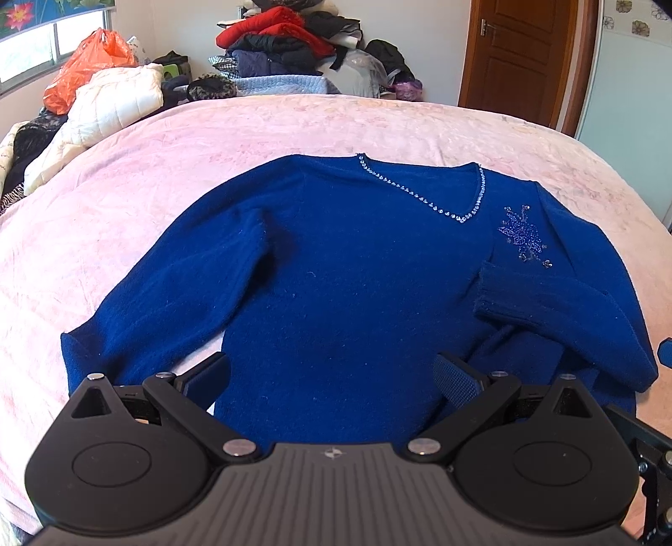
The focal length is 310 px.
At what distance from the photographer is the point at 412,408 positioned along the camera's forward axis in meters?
0.169

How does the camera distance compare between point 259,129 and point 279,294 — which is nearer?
point 279,294

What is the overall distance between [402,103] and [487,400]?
742 mm

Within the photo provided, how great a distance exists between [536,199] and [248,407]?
1.354ft

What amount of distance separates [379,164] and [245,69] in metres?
1.460

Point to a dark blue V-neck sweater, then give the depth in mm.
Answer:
[349,269], 254 mm

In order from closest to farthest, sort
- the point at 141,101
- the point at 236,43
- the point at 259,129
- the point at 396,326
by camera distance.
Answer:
1. the point at 396,326
2. the point at 259,129
3. the point at 141,101
4. the point at 236,43

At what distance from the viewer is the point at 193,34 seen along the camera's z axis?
71.19 inches

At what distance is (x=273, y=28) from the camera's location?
1.264 metres

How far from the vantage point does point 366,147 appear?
1.451ft

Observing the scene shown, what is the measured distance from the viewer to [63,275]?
0.790 ft

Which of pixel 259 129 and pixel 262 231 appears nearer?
pixel 262 231

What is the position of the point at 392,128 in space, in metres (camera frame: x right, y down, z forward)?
(0.111, -0.268, 0.515)

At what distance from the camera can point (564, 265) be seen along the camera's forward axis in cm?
26.2

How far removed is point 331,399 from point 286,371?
0.034 metres

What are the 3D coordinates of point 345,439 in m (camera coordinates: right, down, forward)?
(0.008, 0.090, 0.158)

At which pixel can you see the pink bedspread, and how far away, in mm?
(126, 201), 336 mm

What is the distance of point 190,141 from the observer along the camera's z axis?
46.8 centimetres

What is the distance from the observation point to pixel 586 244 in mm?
249
